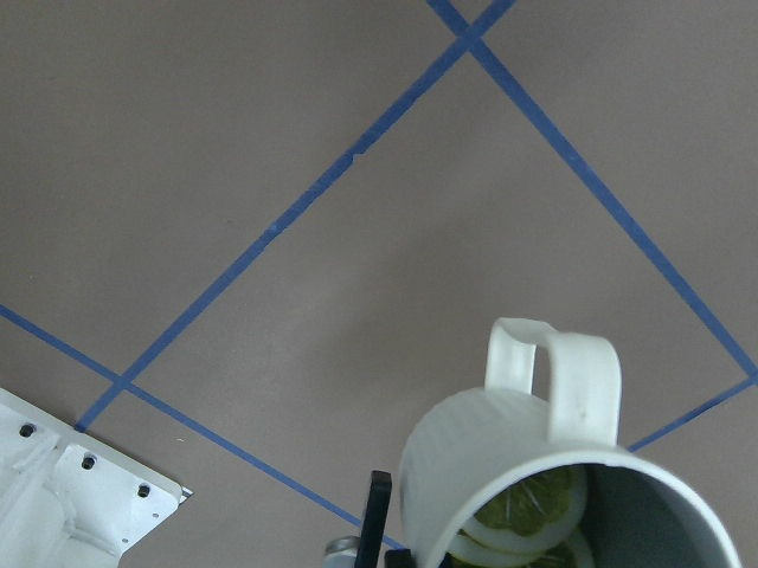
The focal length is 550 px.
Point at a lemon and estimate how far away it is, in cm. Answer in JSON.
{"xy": [533, 515], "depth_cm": 20.4}
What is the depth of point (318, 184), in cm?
38.2
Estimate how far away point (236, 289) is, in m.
0.43
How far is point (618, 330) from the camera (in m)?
0.45
